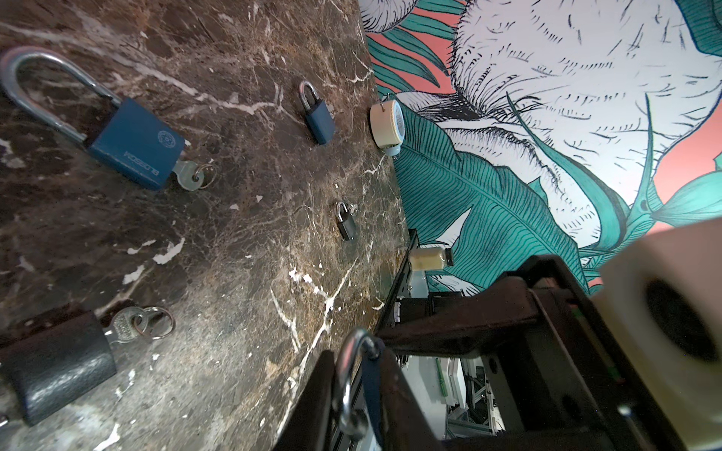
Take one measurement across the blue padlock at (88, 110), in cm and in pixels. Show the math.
Physical size ≈ 3.1 cm
Edges: (71, 139), (104, 86)
Apparent size = √((104 - 71)² + (139 - 86)²) = 62 px
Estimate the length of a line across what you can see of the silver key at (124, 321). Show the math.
Physical size ≈ 1.6 cm
Edges: (118, 311), (134, 339)
Apparent size = √((134 - 118)² + (339 - 311)²) = 32 px
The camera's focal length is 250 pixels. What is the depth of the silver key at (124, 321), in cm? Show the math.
Depth = focal length · physical size / apparent size = 250 · 1.6 / 32 = 12.5 cm
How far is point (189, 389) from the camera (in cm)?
16.1
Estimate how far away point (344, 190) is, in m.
0.386
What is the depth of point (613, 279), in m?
0.072
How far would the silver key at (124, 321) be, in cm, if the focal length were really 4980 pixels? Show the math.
Depth = focal length · physical size / apparent size = 4980 · 1.6 / 32 = 249.0 cm
